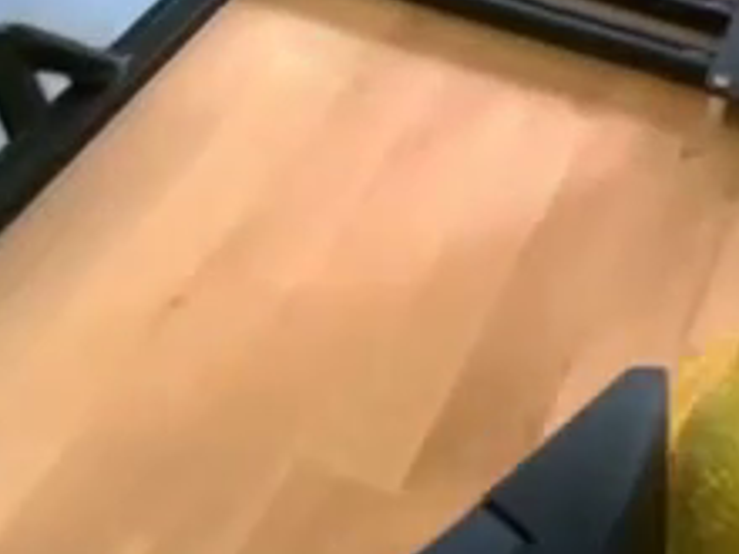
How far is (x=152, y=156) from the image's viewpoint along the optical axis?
0.638 metres

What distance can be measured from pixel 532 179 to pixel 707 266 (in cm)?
11.2

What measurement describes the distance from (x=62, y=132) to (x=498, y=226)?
0.773 ft

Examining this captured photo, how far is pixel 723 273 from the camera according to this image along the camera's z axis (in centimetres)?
56.2

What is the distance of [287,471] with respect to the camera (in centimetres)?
50.5

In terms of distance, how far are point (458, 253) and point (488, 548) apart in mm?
515

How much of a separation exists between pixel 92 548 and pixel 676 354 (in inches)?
10.76

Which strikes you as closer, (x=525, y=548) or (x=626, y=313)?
(x=525, y=548)

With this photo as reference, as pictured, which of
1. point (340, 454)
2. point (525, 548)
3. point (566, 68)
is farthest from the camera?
point (566, 68)

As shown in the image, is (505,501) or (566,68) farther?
(566,68)

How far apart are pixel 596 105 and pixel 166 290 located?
268 millimetres

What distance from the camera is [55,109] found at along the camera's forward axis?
0.644 metres

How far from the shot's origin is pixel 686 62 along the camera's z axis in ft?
2.142

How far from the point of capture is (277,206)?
24.03 inches

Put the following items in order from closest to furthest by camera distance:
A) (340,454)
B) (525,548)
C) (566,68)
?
1. (525,548)
2. (340,454)
3. (566,68)

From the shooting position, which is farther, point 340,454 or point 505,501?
point 340,454

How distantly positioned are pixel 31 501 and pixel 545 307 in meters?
0.243

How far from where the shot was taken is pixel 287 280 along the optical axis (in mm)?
577

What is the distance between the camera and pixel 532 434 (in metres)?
0.508

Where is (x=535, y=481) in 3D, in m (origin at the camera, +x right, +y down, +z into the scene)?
(0.012, 0.015, 0.080)

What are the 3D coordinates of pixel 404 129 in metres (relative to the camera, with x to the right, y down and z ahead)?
(0.023, -0.086, 0.644)

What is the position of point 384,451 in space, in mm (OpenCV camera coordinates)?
(9, 79, 509)

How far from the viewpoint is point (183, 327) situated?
56.2 centimetres
